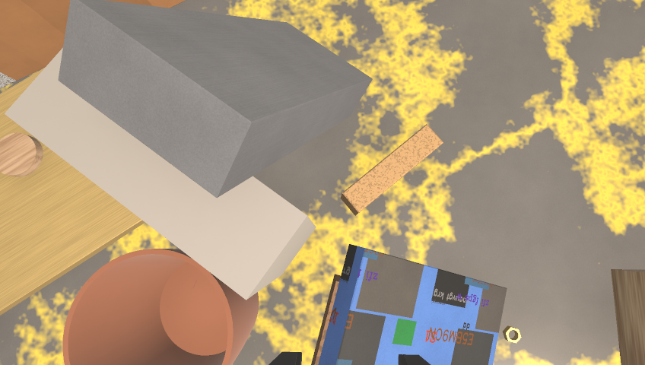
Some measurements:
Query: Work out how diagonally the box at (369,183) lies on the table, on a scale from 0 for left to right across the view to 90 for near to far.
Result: 39°.
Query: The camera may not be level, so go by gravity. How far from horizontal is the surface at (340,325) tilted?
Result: 56°.
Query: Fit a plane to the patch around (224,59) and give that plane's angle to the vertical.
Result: 35°.
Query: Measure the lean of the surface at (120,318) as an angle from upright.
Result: 3°.
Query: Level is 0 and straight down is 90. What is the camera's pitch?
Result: 81°.
